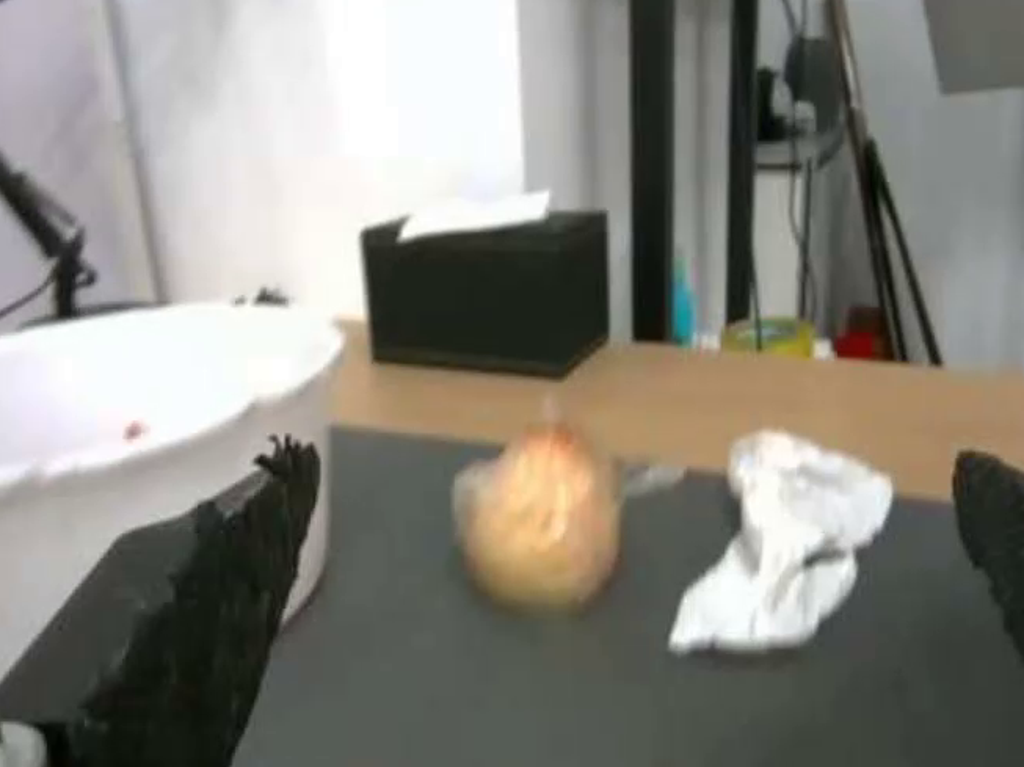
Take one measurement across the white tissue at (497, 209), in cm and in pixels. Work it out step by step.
True span ~ 13.8 cm
Edge pixels: (404, 224), (550, 202)
Span in pixels = sqrt((550 - 404)**2 + (224 - 202)**2) = 148 px
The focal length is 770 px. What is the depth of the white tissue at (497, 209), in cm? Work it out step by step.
Depth = focal length * true span / span in pixels = 770 * 13.8 / 148 = 71.8 cm
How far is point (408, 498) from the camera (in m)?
0.47
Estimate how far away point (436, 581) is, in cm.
38.9
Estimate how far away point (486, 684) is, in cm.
32.7
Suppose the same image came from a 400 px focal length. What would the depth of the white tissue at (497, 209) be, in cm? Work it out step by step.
Depth = focal length * true span / span in pixels = 400 * 13.8 / 148 = 37.3 cm
